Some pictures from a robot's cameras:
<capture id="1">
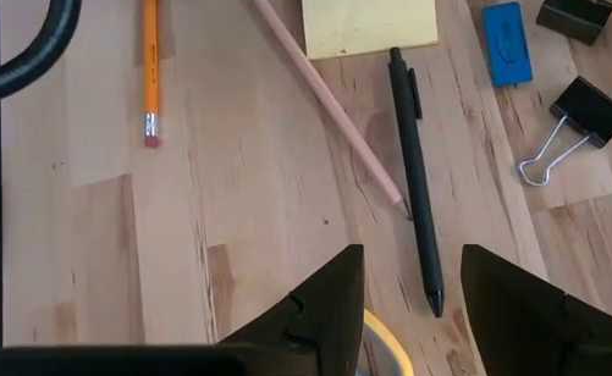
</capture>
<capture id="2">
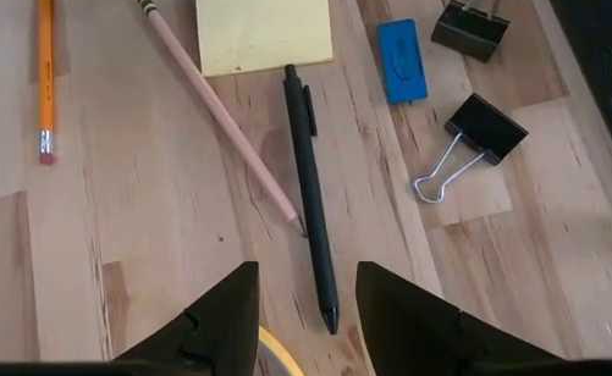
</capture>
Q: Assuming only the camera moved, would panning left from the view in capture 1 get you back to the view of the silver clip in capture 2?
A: no
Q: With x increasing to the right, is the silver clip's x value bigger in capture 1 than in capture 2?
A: yes
